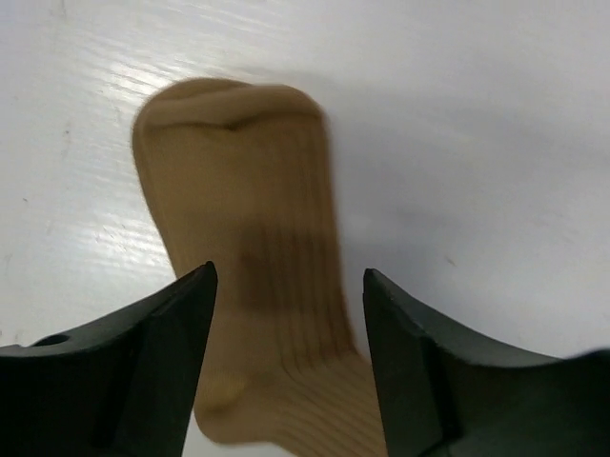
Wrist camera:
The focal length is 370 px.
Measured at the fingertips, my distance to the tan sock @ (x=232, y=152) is 5.9 centimeters.
